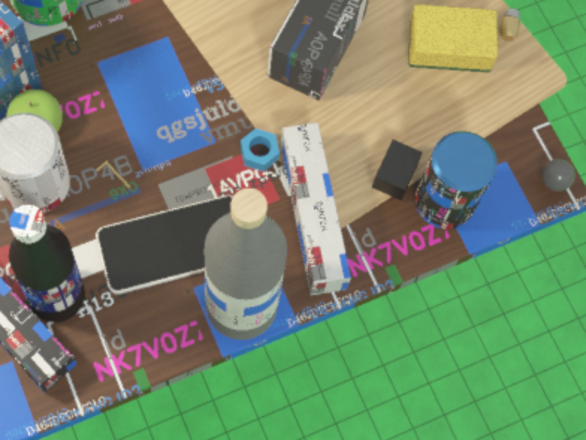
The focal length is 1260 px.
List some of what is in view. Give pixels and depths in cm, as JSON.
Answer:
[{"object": "bottle", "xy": [244, 268], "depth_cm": 112.2}, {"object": "block", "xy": [396, 169], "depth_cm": 135.3}, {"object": "can", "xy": [455, 178], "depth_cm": 126.0}, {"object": "phone", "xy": [159, 244], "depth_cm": 133.8}]

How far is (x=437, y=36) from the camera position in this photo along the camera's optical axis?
55.25 inches

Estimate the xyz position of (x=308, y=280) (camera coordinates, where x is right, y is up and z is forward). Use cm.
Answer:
(1.6, -6.4, 133.2)

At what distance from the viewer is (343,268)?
1301mm

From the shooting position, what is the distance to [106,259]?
4.359 ft

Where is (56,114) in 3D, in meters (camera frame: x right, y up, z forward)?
(-0.256, 0.114, 1.344)

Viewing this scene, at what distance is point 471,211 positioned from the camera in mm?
1336

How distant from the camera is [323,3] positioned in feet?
4.496

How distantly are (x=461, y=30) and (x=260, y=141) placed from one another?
25.8 cm

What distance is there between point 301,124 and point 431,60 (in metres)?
0.177

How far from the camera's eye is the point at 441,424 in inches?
85.87

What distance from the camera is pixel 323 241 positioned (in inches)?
51.57

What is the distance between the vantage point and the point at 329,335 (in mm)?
2221
